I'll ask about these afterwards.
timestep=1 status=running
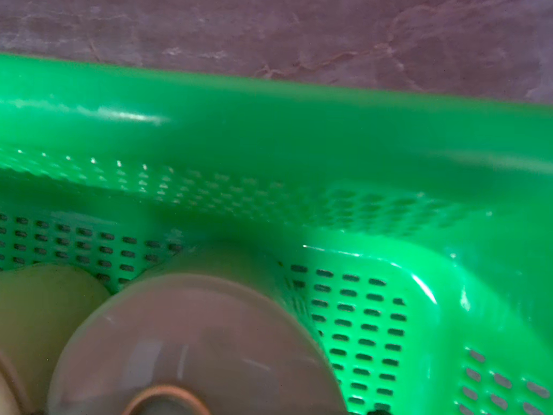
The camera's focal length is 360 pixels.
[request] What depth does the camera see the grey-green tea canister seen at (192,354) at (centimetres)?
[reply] 7.7
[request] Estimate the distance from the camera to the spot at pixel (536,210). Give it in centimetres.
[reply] 9.2
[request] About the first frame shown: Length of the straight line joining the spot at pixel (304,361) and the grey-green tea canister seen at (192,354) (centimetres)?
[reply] 2.6
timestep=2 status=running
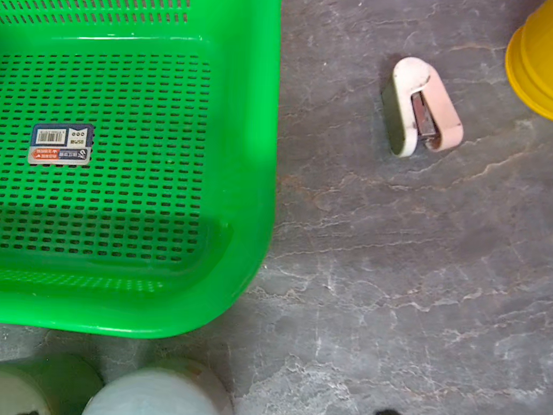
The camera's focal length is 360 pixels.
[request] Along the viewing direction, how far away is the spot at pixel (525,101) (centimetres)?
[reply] 32.9
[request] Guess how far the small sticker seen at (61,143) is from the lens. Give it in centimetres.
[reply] 28.1
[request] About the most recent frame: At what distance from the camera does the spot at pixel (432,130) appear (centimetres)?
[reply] 29.6
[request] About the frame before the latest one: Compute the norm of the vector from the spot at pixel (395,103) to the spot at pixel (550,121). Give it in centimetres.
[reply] 2.8
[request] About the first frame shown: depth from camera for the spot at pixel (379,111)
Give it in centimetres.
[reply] 8.0
